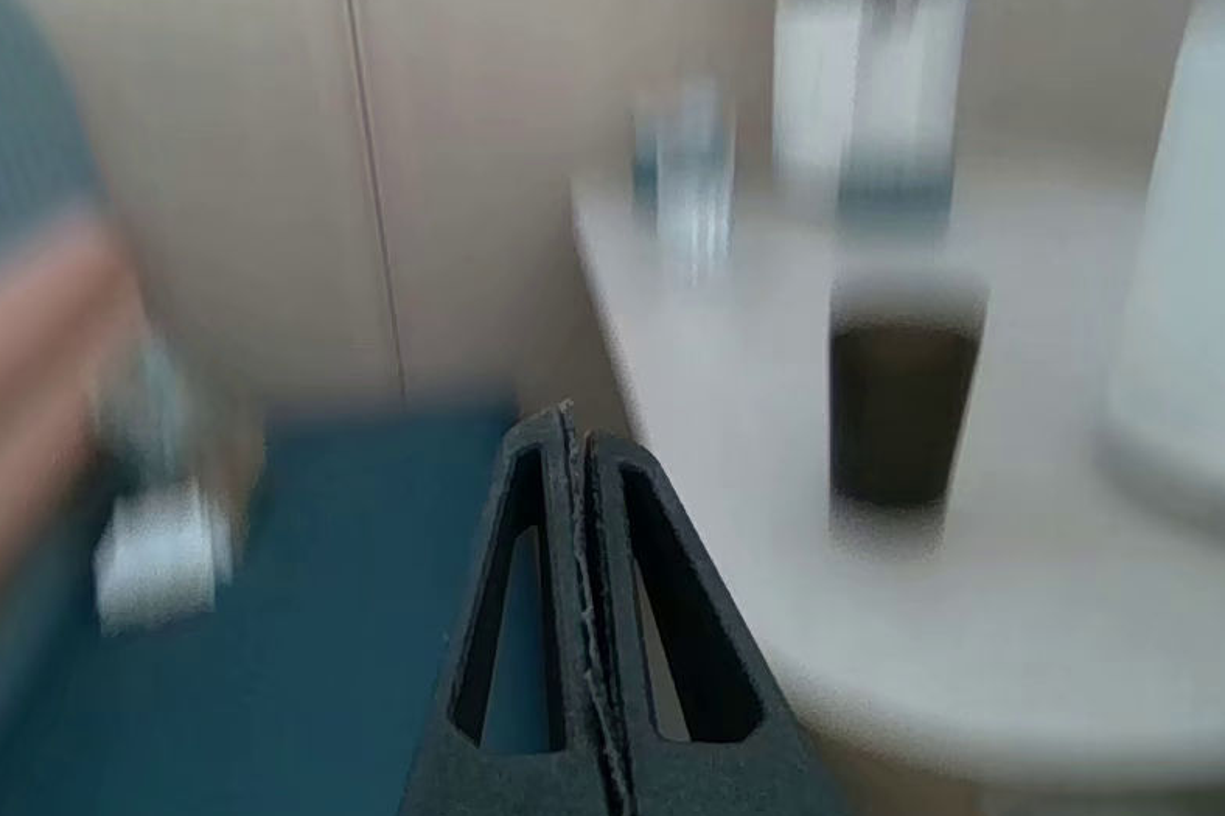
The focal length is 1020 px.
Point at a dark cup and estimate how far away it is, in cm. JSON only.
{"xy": [899, 356], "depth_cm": 51.8}
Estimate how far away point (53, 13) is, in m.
1.385
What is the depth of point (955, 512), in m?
0.578
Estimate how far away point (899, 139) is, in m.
1.184
